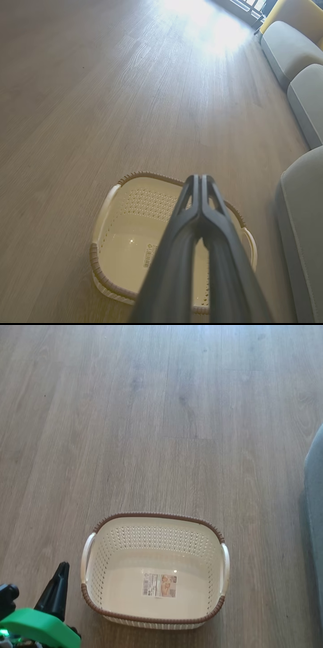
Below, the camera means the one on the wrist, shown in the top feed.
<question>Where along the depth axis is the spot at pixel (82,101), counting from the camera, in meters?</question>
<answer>0.769m</answer>
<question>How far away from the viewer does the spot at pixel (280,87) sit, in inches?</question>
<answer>65.4in</answer>
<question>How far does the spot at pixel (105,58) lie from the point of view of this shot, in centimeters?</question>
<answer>97.2cm</answer>
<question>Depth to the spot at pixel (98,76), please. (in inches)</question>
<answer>34.6in</answer>
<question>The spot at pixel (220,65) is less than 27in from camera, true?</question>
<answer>No</answer>
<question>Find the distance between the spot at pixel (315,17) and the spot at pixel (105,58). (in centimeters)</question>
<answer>225.8cm</answer>
